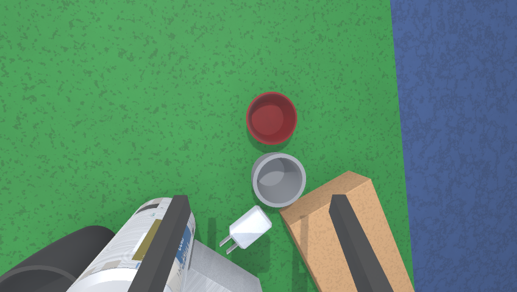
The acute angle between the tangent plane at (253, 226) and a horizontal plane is 0°.
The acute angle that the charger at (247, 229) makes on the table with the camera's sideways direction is 37°.
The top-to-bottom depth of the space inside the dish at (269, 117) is 2 cm.
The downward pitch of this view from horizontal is 77°.
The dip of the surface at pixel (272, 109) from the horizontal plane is 0°.
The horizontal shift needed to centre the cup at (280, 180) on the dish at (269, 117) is 6 cm.
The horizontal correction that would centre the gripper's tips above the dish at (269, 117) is 6 cm.
